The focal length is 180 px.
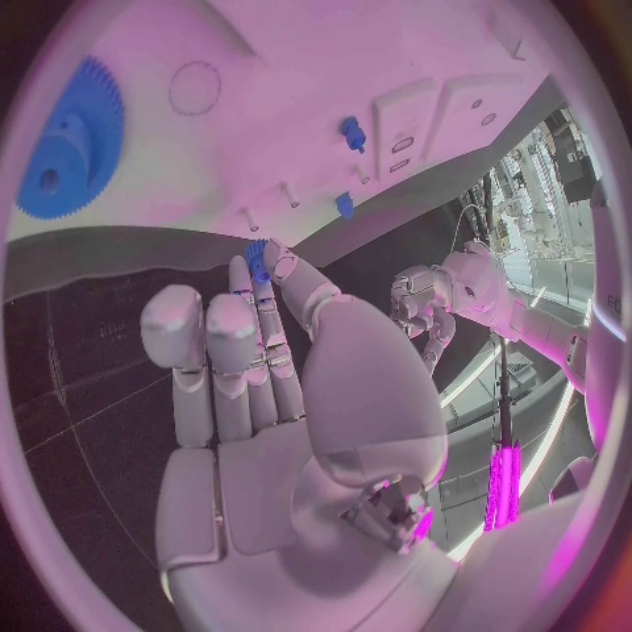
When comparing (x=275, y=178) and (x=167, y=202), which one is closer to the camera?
(x=167, y=202)

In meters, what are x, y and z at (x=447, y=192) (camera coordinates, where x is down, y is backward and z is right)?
(-0.275, -0.362, 0.381)

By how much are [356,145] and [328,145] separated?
0.083ft

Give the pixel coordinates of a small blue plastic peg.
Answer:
(257,257)

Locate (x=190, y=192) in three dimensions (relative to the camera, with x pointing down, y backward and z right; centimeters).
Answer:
(-6.8, -9.5, -8.3)

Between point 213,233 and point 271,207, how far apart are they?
2.50 inches

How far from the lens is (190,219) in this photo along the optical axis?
11.8 cm

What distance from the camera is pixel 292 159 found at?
11.8 centimetres

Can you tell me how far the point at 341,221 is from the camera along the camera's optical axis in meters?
0.307

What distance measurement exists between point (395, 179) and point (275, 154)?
18.7cm

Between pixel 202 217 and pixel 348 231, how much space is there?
0.329 meters

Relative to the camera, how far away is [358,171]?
0.156m

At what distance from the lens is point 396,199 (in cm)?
30.1

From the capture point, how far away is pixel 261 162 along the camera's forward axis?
10.6cm

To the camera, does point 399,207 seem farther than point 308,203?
Yes

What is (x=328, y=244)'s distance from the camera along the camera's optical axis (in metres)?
0.426

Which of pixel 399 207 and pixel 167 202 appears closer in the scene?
pixel 167 202

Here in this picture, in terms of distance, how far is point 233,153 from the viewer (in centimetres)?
8.8
